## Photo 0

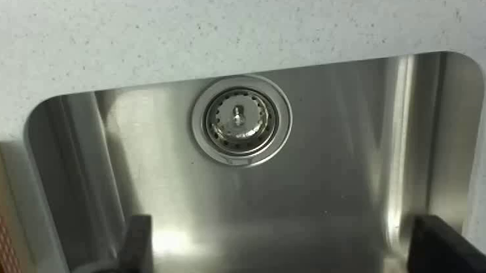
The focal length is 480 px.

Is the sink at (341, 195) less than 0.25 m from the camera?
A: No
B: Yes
A: No
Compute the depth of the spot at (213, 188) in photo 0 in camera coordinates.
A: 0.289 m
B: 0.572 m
B: 0.572 m
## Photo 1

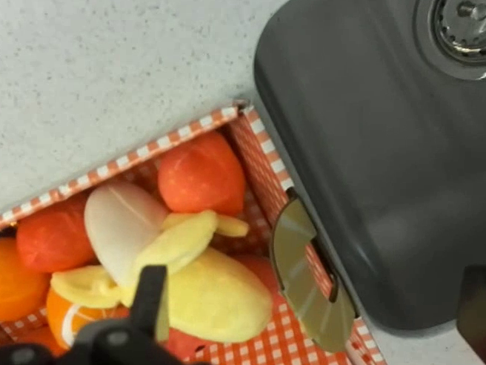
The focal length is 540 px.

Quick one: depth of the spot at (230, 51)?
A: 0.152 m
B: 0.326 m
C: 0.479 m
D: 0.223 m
B: 0.326 m
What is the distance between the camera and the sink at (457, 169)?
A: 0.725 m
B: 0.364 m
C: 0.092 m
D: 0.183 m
B: 0.364 m
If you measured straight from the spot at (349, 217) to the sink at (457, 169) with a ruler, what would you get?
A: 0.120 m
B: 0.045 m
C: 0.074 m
C: 0.074 m
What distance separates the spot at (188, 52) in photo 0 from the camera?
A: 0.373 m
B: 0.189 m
A: 0.373 m
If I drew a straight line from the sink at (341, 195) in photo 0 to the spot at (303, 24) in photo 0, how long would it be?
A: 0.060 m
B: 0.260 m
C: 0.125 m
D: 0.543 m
B: 0.260 m
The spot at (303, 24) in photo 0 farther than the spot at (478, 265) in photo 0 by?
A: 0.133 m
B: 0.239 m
B: 0.239 m
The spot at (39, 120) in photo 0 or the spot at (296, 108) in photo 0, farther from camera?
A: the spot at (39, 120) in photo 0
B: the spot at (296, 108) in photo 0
B: the spot at (296, 108) in photo 0
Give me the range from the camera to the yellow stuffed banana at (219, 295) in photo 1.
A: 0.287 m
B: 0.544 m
A: 0.287 m
